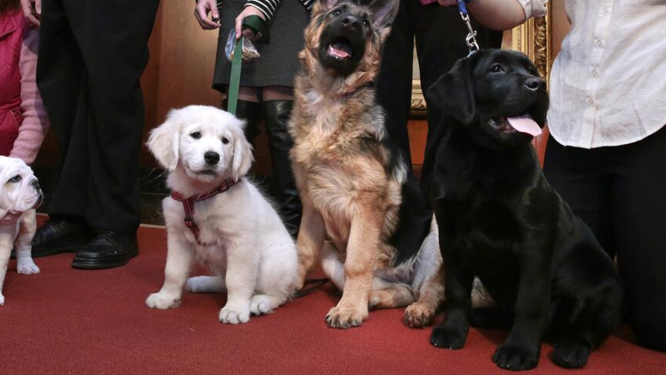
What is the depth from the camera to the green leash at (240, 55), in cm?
254.1
